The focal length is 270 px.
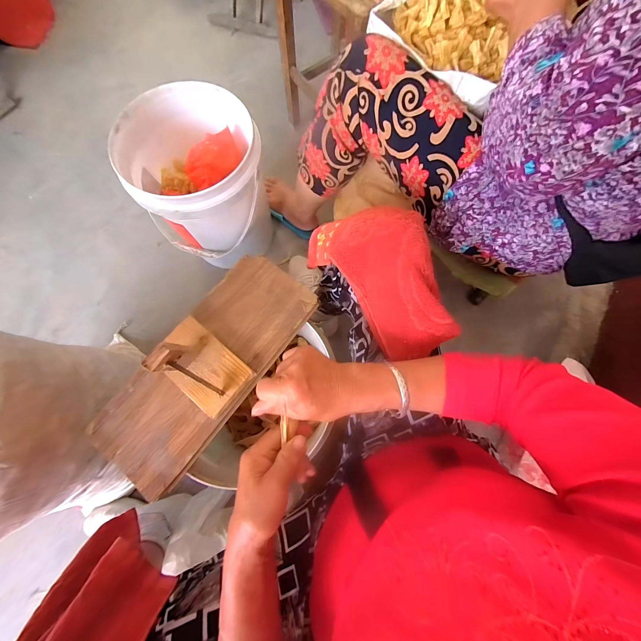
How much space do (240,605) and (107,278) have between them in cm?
93.1

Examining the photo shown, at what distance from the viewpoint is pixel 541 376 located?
27.3cm

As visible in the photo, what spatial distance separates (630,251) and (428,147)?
0.334 metres

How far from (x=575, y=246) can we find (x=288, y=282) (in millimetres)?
455

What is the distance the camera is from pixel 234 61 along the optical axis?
1.083 meters

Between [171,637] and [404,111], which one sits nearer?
[171,637]

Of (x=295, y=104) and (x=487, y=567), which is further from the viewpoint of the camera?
(x=295, y=104)

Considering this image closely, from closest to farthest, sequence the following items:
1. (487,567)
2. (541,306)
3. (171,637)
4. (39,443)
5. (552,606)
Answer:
(552,606) → (487,567) → (171,637) → (39,443) → (541,306)

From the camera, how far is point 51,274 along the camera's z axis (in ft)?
2.695

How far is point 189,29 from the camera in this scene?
1130 mm

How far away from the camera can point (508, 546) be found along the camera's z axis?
192 mm

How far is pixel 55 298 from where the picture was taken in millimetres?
830

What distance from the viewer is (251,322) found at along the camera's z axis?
1.506ft

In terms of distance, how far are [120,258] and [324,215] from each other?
651 millimetres

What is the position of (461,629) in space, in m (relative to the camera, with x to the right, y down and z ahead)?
(0.098, 0.216, 0.190)

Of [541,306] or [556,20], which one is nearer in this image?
[556,20]

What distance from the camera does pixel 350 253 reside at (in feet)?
1.126

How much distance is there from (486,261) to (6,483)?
30.86 inches

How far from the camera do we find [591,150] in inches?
10.05

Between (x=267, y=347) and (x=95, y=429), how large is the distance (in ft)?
0.957

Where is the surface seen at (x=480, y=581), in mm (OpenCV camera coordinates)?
(116, 190, 198)

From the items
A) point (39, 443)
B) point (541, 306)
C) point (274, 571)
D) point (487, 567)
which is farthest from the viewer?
point (541, 306)

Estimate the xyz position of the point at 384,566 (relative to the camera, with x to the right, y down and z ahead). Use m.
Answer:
(0.061, 0.235, 0.260)
